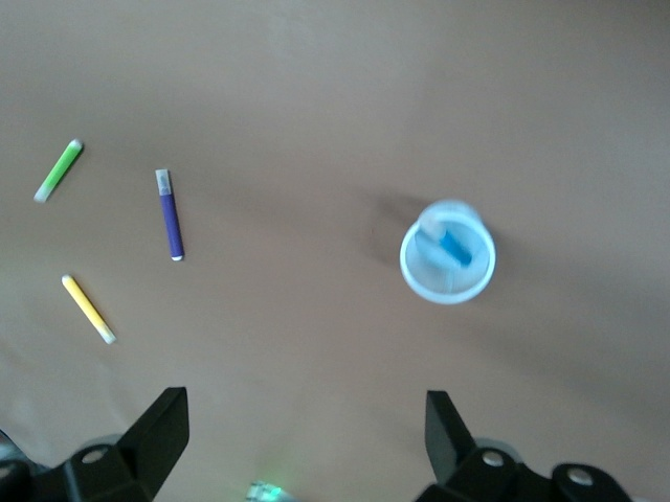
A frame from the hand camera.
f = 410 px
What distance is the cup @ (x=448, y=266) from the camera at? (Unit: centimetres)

approximately 48.2 centimetres

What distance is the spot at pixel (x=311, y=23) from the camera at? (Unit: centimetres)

approximately 45.8 centimetres

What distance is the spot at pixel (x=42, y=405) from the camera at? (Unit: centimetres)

approximately 80.3 centimetres

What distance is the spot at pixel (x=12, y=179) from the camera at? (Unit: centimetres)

approximately 65.7 centimetres

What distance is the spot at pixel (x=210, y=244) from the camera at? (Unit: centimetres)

approximately 58.1 centimetres

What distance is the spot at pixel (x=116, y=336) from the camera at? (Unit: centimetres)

approximately 68.8 centimetres

